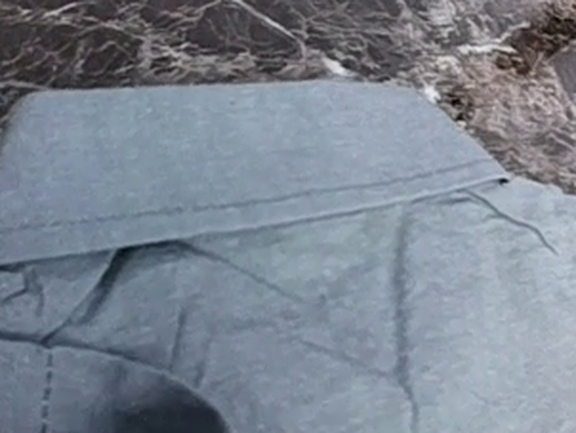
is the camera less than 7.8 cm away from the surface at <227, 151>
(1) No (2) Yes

(1)

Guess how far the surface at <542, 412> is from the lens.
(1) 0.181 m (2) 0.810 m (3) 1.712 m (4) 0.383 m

(1)

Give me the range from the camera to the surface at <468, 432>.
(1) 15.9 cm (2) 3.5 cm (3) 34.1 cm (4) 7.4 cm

(1)

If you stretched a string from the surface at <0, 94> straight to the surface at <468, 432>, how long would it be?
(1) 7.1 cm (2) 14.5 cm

(2)

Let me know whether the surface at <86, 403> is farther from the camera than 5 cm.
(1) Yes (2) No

(1)

